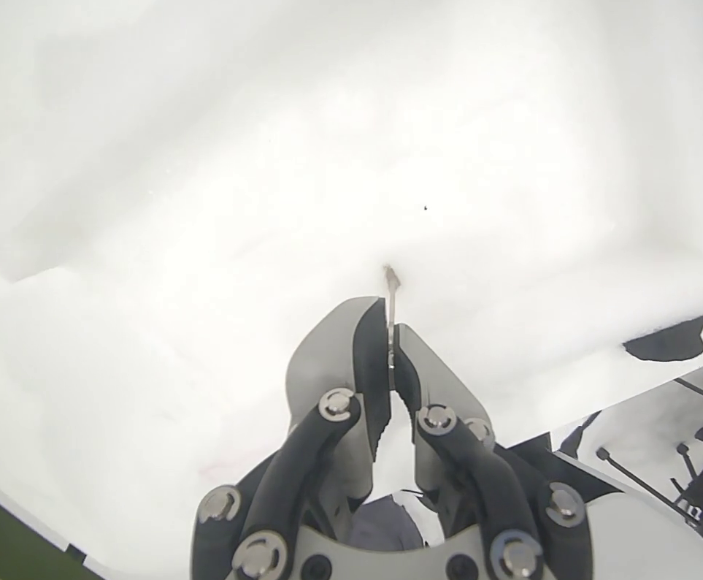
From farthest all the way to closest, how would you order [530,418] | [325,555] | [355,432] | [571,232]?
[530,418]
[571,232]
[355,432]
[325,555]

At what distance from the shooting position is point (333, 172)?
17.7 cm

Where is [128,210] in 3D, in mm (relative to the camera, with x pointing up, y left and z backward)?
(37, 105, -176)

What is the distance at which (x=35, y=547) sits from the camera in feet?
1.032

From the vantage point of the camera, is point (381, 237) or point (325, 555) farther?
point (381, 237)

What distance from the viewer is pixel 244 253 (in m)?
0.186

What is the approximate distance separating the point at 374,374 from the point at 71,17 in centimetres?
18.8

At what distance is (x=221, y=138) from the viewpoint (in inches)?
6.69

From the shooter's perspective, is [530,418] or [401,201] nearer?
[401,201]

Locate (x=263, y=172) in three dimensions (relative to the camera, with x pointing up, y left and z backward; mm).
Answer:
(56, 42, -175)

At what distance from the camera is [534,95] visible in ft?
0.586

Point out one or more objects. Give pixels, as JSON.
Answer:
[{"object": "key", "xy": [392, 288]}]

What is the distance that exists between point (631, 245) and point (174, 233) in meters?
0.286

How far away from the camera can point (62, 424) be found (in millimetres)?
211

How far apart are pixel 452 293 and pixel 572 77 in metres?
0.132

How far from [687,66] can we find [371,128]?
7.70 inches

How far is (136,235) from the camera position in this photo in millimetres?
180

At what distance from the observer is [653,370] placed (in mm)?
287
